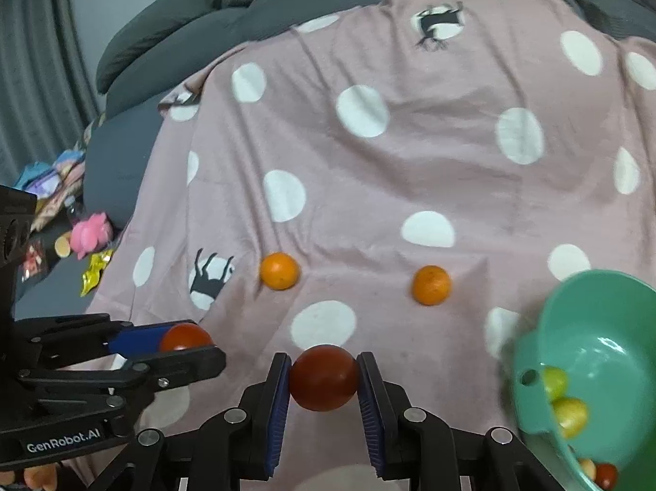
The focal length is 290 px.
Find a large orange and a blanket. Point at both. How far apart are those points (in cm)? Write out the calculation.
Large orange: pixel (431, 286), depth ≈ 26.9 cm
Blanket: pixel (479, 135), depth ≈ 27.3 cm
Offset across the image ≈ 19.4 cm
Depth offset = 27.3 − 26.9 = 0.4 cm
Distance = √(offset across the image² + depth offset²) = √(19.4² + 0.4²) = 19.4 cm
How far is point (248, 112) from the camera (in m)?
0.358
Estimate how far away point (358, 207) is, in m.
0.359
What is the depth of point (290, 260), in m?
0.341
